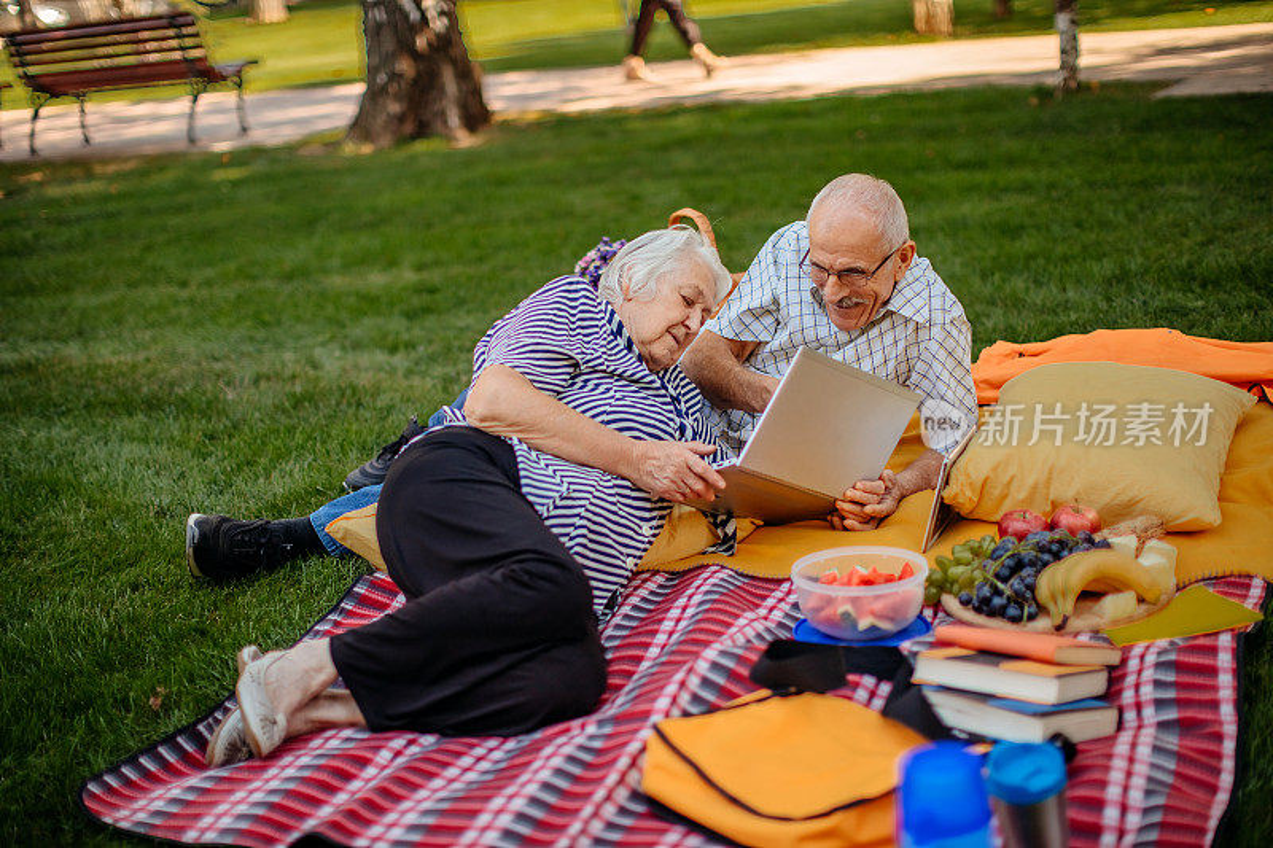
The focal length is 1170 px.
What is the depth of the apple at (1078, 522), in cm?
338.3
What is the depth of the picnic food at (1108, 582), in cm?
297.1
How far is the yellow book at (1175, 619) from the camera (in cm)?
291.0
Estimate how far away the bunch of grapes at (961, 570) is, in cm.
318.0
